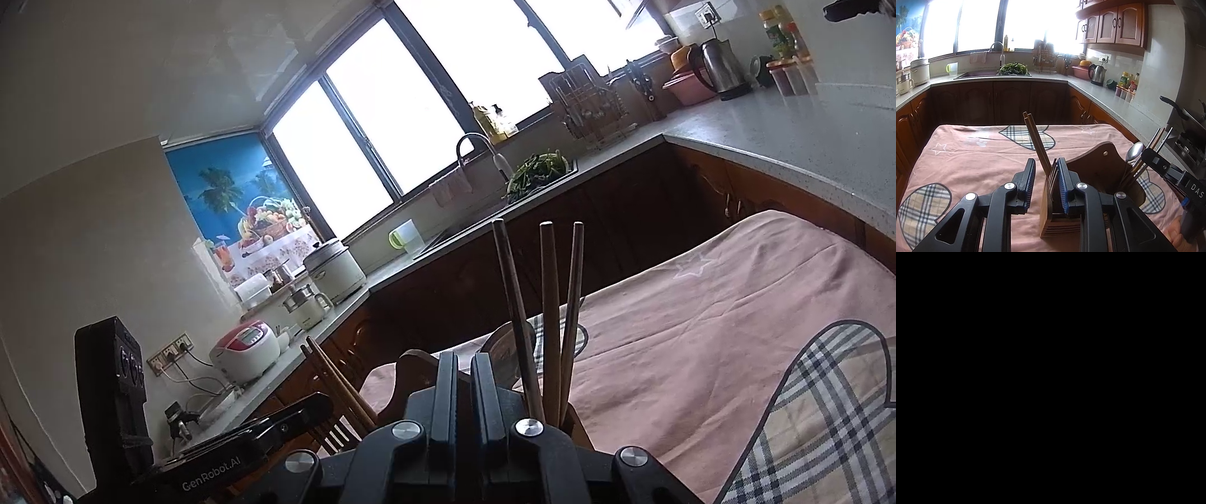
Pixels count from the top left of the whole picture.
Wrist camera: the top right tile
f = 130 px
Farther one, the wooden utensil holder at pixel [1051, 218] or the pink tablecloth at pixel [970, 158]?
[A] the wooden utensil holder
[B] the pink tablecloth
B
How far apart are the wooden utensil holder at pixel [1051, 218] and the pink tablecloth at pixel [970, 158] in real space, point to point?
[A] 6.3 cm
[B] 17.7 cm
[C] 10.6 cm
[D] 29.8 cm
D
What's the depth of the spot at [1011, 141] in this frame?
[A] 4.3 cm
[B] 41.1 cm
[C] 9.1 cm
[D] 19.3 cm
B
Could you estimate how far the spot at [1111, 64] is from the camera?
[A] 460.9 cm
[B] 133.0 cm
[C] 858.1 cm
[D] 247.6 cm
B
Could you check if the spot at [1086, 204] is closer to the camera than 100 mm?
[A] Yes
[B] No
A
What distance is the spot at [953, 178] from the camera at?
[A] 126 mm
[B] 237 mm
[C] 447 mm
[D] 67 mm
B
